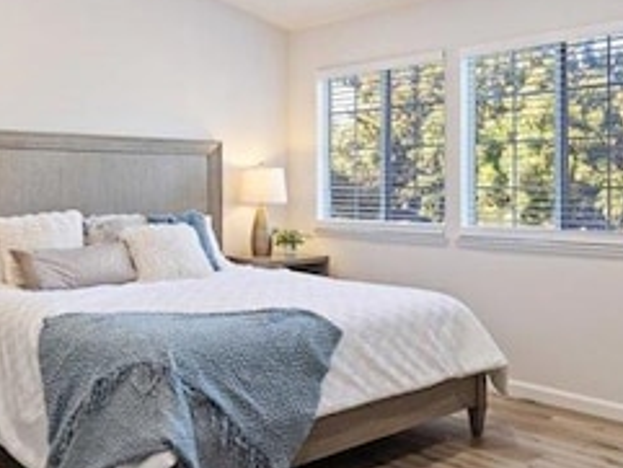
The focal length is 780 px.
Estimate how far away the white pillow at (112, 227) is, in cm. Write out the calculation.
Edges: (84, 230), (148, 221)
Real span ≈ 37.4 cm
Span in the image = √((148 - 84)² + (230 - 221)²) = 65 px
Depth = focal length · real span / span in the image = 780 · 37.4 / 65 = 448.8 cm
